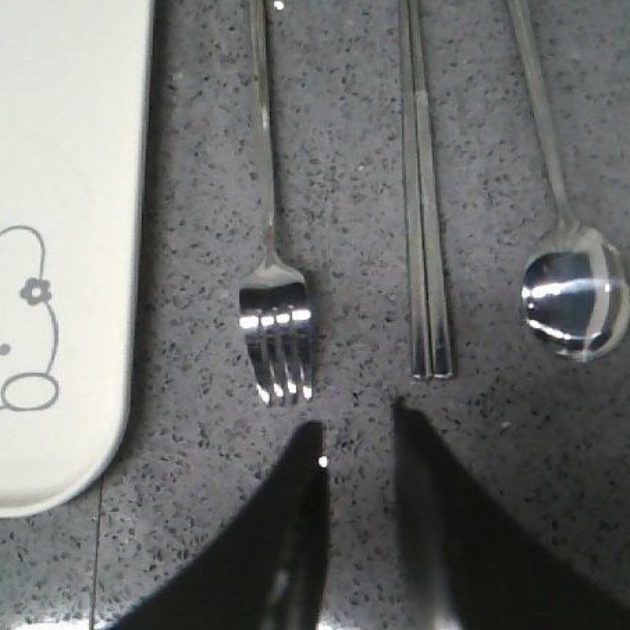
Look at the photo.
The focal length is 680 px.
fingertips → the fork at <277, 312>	0.13 m
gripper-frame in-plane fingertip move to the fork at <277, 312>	Left: 0.03 m, then down: 0.02 m
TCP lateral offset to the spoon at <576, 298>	Right: 0.07 m
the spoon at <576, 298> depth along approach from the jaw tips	0.12 m
